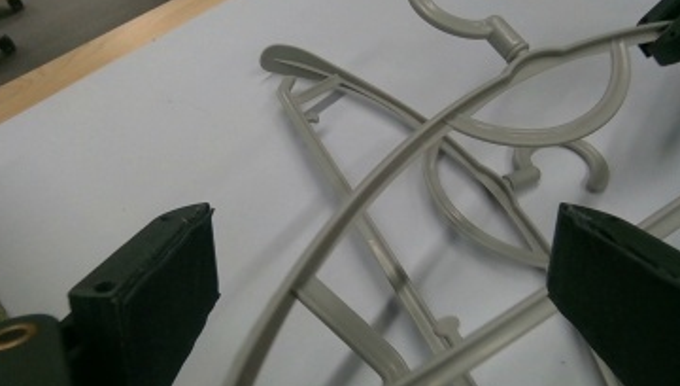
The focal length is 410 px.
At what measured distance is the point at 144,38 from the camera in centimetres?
45.0

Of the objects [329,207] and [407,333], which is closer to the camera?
[407,333]

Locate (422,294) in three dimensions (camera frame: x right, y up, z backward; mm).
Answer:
(47, -59, -236)

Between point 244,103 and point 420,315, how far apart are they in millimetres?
227

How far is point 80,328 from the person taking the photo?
62 mm

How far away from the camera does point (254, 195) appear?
288 mm

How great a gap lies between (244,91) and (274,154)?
83 millimetres

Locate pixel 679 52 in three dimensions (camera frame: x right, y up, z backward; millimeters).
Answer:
(188, 78, -226)

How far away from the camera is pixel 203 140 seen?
0.324 m

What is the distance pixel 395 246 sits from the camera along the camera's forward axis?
25.7 centimetres

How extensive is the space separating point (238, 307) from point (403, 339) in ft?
0.312

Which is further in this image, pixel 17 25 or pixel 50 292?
pixel 17 25

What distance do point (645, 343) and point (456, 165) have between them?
0.235 meters

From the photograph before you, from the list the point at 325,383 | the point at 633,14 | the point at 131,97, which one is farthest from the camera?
the point at 633,14

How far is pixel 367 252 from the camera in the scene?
0.255m

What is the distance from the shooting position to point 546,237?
0.256 meters

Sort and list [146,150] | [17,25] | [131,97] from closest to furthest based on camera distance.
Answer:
[146,150] < [131,97] < [17,25]

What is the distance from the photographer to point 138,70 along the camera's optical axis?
38.6cm

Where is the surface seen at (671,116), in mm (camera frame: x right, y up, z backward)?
(257, 59, -316)

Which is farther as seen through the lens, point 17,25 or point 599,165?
point 17,25

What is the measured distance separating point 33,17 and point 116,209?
1.881 metres

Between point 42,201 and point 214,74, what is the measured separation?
173 millimetres

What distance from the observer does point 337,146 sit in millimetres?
314
